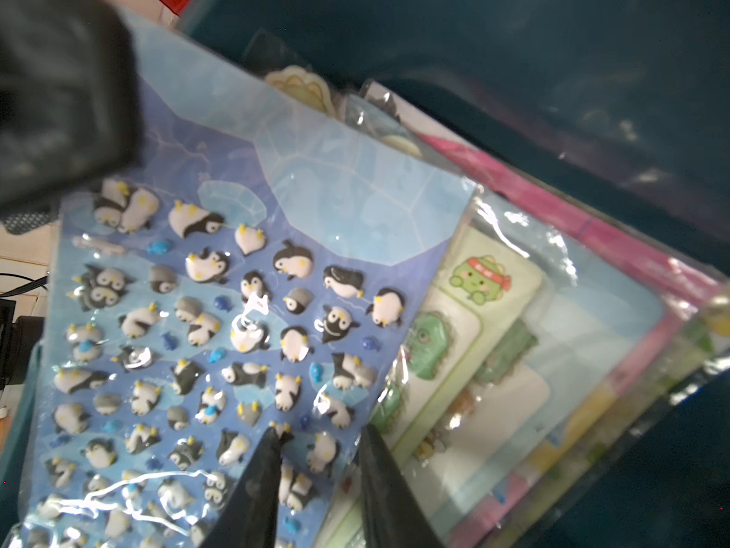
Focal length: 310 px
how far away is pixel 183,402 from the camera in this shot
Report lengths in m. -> 0.090 m.
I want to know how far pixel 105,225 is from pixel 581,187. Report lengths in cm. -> 13.0 cm.
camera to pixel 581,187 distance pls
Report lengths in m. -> 0.094 m.
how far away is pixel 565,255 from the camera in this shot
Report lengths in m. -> 0.087 m.
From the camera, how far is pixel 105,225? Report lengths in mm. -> 72 mm.
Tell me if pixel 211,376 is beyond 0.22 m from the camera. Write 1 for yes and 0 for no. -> 0
